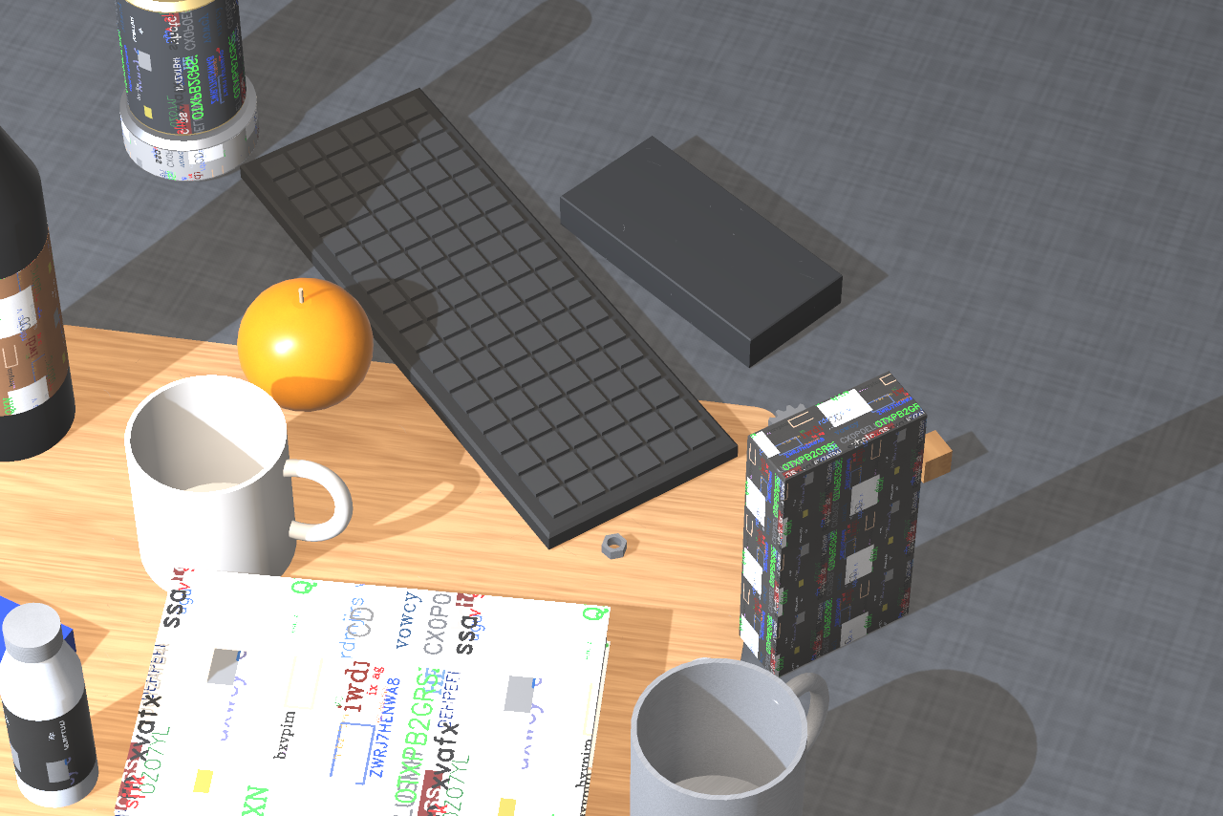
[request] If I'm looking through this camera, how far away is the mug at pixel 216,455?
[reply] 2.19 m
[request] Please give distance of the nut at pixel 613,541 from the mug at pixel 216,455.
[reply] 0.23 m
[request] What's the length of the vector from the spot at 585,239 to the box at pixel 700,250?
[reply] 0.08 m
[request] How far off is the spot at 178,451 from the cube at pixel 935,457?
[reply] 0.43 m
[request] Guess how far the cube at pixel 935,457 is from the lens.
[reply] 2.20 m
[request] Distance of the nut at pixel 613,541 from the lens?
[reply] 2.18 m
